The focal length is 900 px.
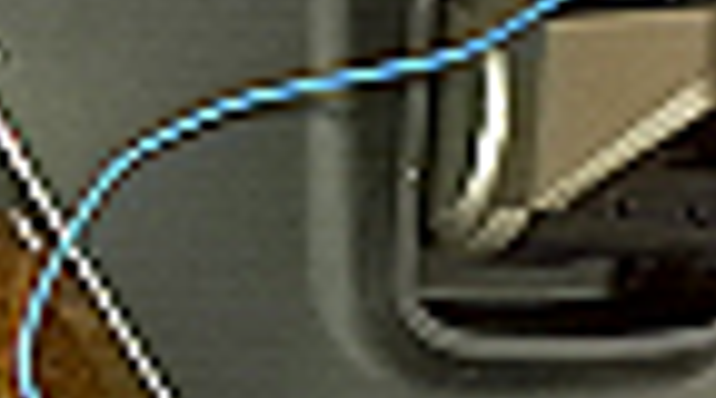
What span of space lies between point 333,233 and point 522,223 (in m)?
0.10

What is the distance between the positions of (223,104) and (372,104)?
7.1cm

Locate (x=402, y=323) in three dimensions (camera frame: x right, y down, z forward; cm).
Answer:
(2.1, 5.9, 42.7)

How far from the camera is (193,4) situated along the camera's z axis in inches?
16.29

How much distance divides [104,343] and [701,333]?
0.30m

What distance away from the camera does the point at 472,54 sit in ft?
1.18

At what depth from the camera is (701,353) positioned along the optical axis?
501 mm

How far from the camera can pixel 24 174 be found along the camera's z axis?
1.302ft

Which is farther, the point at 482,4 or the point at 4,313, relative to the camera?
the point at 4,313

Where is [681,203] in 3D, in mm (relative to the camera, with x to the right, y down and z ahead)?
(109, 2, 301)

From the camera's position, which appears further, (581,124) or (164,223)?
(164,223)

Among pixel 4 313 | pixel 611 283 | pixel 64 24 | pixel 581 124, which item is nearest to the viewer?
pixel 581 124

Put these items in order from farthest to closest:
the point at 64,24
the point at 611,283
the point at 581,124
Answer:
1. the point at 611,283
2. the point at 64,24
3. the point at 581,124

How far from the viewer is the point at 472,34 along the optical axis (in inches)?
14.55

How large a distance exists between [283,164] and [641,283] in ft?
0.74

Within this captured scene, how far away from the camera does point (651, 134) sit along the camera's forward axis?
0.995ft

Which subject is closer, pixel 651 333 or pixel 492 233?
pixel 492 233

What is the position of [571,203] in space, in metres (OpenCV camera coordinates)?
(0.081, 0.002, 0.340)

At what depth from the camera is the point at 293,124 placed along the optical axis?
41.9 centimetres

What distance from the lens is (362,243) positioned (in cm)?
43.6

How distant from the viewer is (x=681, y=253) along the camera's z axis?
47.2 cm

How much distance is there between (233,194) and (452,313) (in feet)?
0.42

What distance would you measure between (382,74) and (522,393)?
0.648ft
